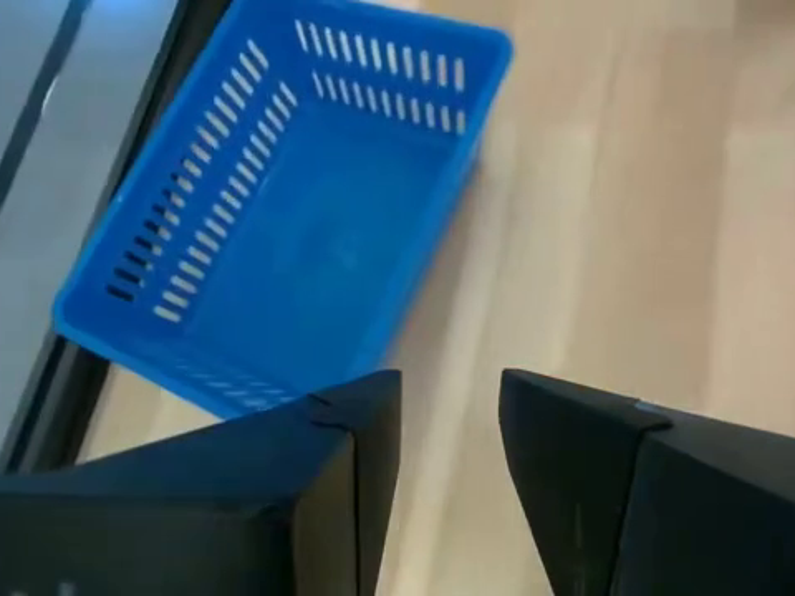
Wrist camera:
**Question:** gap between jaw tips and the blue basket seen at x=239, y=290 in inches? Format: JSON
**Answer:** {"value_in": 7.1}

